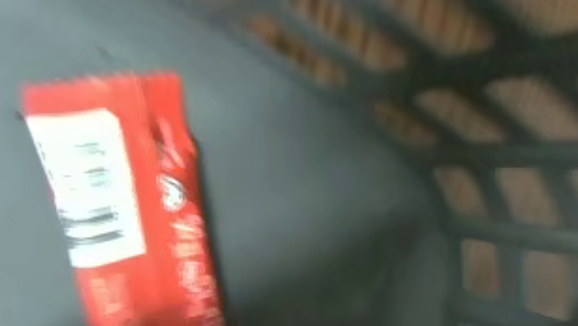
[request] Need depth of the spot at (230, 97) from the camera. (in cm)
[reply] ~15.7cm.
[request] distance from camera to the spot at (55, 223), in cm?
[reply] ~14.2cm.
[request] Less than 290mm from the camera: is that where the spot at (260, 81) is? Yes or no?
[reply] Yes.
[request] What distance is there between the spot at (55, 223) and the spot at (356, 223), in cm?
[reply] ~7.7cm.
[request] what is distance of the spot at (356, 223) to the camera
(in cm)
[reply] ~17.3cm.
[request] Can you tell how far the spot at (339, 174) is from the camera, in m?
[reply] ~0.170m.
